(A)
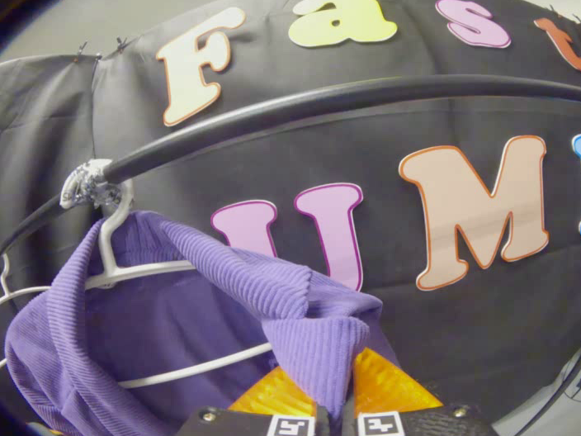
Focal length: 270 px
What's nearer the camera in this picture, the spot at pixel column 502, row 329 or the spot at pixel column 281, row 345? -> spot at pixel column 281, row 345
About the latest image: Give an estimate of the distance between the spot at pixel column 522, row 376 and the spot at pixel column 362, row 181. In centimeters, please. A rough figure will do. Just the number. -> 84
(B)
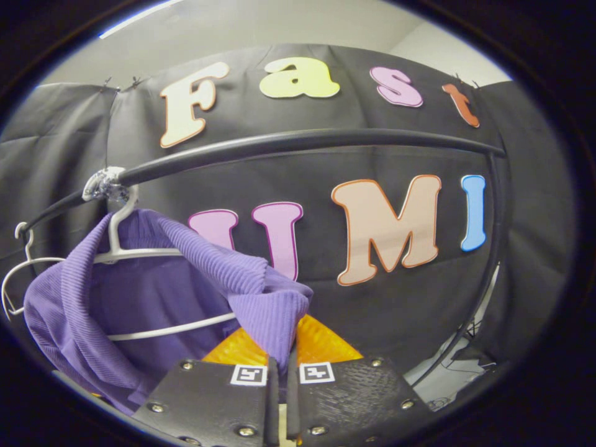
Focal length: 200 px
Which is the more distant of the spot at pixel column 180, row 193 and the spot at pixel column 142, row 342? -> spot at pixel column 180, row 193
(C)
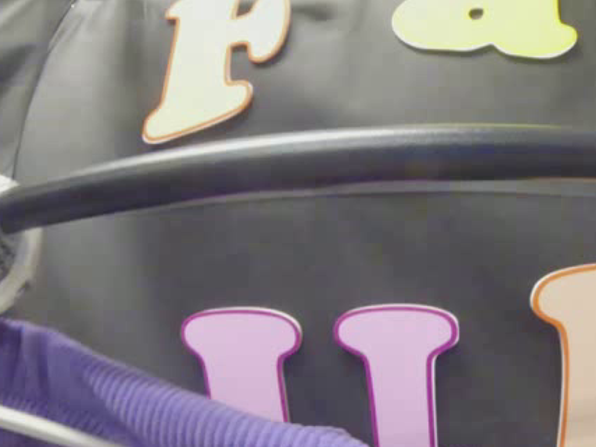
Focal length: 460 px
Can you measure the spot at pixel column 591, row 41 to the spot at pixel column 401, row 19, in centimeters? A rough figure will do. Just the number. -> 25
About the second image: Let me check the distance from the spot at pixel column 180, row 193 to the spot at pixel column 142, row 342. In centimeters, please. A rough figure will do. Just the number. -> 47
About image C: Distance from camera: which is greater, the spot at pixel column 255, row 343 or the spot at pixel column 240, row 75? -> spot at pixel column 240, row 75
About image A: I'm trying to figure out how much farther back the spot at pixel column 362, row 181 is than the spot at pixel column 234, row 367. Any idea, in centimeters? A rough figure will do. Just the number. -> 29
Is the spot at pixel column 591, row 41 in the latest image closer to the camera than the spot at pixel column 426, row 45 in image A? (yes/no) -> No.
